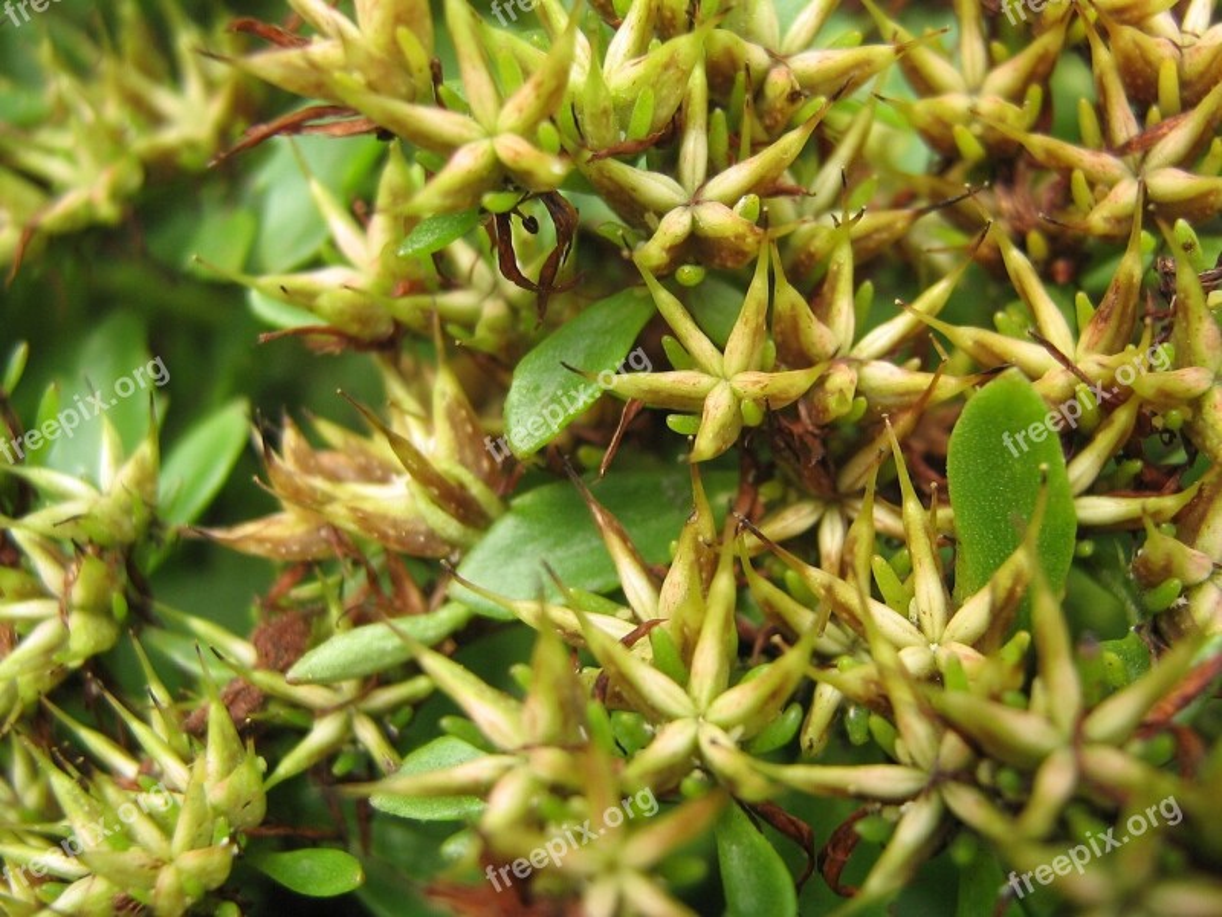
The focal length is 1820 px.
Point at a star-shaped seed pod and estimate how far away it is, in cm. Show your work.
Pixel: (379, 480)
Opposite edges: (208, 535), (483, 443)
Span in the image = √((483 - 208)² + (535 - 443)²) = 290 px
True span ≈ 1.3 cm
Depth = focal length · true span / span in the image = 1820 · 1.3 / 290 = 8.2 cm
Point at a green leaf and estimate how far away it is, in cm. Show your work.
Pixel: (578, 535)
Opposite edges: (449, 593), (733, 477)
Span in the image = √((733 - 449)² + (593 - 477)²) = 307 px
True span ≈ 1.3 cm
Depth = focal length · true span / span in the image = 1820 · 1.3 / 307 = 7.7 cm
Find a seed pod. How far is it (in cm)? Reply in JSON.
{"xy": [1117, 297], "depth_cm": 7.3}
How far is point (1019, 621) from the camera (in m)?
0.07
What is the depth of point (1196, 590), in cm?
7.1
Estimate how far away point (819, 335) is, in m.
0.07
